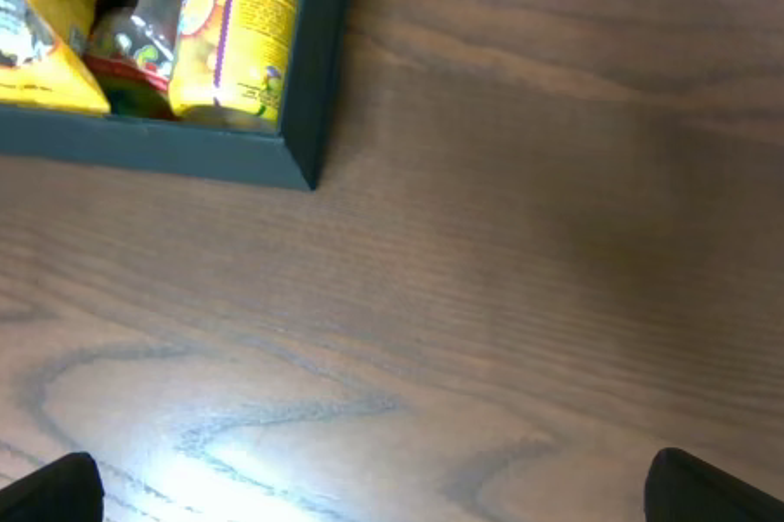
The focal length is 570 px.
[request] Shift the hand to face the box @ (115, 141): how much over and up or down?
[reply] left: 11.8 cm, then up: 2.5 cm
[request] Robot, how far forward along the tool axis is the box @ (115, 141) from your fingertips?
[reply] 19.3 cm
